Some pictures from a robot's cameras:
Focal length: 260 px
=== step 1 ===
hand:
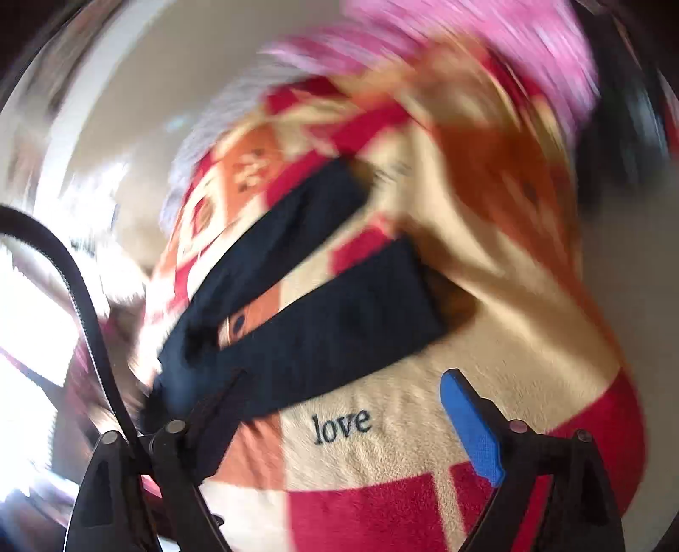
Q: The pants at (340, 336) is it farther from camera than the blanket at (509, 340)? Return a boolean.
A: True
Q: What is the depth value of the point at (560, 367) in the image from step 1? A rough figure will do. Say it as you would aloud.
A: Eleven centimetres.
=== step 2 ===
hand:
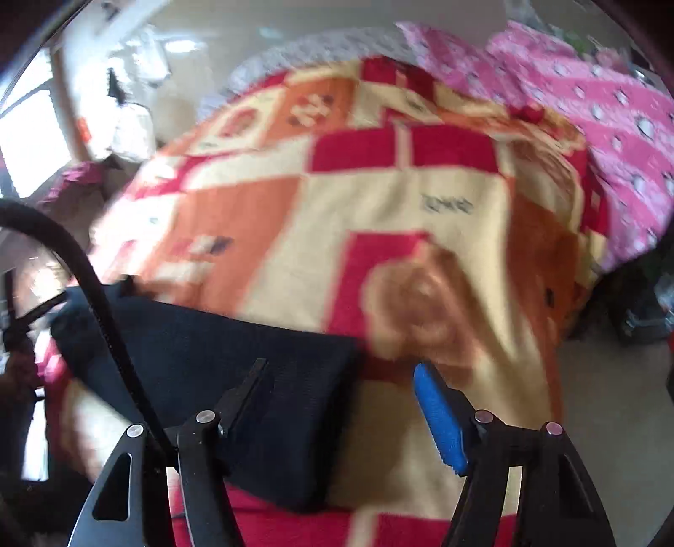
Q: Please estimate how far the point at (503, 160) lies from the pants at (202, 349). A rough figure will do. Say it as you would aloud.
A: Thirty-eight centimetres.
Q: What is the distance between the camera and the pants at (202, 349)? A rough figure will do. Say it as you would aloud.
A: Seventeen centimetres.
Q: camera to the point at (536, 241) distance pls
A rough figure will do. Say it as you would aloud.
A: Twenty-one centimetres.
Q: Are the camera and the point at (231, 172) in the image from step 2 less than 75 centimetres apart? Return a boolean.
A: True
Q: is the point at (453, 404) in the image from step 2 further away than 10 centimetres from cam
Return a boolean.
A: False
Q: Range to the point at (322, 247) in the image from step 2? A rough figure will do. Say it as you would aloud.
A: Twenty-five centimetres.
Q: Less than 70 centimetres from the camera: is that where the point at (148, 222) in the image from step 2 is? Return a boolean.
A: True
